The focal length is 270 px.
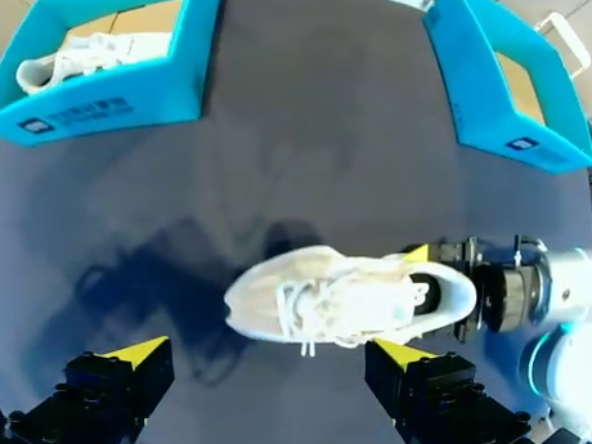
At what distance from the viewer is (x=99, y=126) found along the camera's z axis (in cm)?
30.7

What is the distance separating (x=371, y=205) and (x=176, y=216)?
25.8cm

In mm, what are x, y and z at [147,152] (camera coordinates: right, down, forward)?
(-205, -101, 332)

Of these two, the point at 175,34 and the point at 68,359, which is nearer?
the point at 175,34

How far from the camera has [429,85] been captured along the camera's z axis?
39.3cm

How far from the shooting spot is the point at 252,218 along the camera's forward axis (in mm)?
341

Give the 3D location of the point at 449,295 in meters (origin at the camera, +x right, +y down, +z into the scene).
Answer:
(0.193, 0.087, 0.291)

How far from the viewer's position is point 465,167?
38.5cm

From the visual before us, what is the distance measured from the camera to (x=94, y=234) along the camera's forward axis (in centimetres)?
31.4

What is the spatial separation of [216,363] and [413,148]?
1.370ft

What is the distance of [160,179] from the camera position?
331mm

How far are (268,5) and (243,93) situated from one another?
8.25 inches

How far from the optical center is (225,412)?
31.3 cm

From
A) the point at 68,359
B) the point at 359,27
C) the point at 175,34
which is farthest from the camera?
the point at 359,27

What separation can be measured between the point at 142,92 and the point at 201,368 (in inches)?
14.20

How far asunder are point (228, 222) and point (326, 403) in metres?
0.294

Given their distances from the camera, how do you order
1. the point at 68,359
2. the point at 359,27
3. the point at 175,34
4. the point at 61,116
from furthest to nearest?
the point at 359,27 → the point at 68,359 → the point at 61,116 → the point at 175,34

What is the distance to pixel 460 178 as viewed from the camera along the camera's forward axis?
38.2 cm

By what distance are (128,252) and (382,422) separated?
470 mm

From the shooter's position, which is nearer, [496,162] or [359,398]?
[359,398]

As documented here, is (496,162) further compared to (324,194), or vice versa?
(496,162)

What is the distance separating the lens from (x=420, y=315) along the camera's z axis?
30.4 cm

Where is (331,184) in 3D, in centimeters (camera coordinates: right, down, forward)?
(4.7, -4.9, 35.6)
